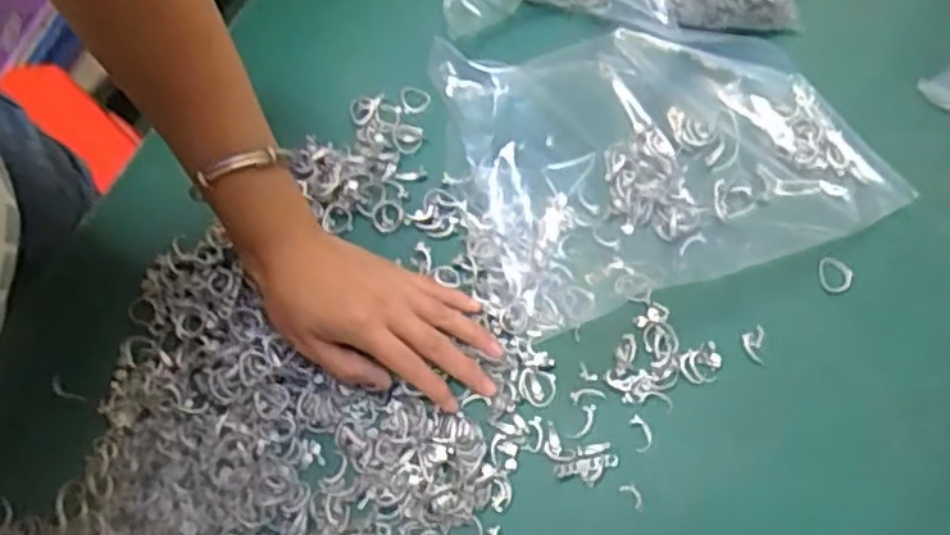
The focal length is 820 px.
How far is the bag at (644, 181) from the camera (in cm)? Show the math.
Edge pixels: (462, 193), (914, 193)
Actual size ≈ 29.8 cm
Size in pixels = 914 - 462 = 452 px
Distance = focal length × actual size / size in pixels = 820 × 29.8 / 452 = 54.1 cm
